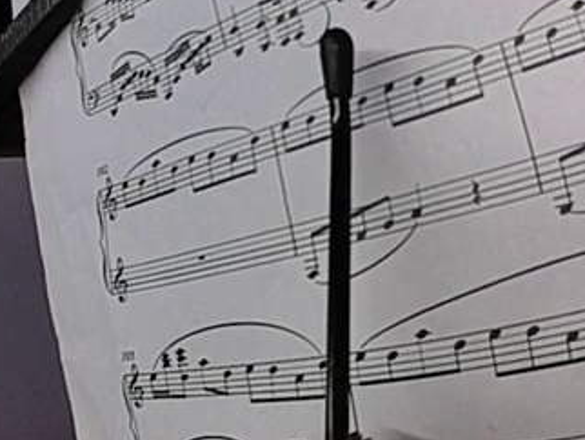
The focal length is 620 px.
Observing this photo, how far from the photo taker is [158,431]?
5.65 inches

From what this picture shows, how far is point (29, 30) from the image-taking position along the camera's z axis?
0.151 metres

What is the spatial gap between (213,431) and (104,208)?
0.060 metres

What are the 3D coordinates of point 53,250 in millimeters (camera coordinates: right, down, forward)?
(-66, 9, 163)

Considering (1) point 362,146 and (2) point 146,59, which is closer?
(1) point 362,146

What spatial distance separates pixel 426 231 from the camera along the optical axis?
10.7 centimetres

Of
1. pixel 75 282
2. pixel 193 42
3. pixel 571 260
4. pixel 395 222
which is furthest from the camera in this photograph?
pixel 75 282

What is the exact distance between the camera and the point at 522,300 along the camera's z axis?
0.312 feet

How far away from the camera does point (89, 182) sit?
0.152 metres

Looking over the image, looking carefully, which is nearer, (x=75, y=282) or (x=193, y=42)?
(x=193, y=42)

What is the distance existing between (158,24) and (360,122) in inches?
2.20

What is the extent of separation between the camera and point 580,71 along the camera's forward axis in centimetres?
8.9

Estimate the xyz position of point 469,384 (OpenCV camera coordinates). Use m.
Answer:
(0.030, 0.028, 0.100)

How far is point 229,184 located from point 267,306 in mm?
26

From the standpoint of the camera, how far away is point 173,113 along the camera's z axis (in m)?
0.135

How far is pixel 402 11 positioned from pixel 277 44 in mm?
27

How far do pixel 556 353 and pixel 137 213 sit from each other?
0.317ft

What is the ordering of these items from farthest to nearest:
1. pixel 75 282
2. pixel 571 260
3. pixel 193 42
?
pixel 75 282
pixel 193 42
pixel 571 260

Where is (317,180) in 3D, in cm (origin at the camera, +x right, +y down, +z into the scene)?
(0.5, -0.7, 11.8)

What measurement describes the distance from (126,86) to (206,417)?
0.078m

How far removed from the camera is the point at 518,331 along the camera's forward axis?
9.5 cm

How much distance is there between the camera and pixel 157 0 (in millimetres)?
135

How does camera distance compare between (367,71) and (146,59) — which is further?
(146,59)
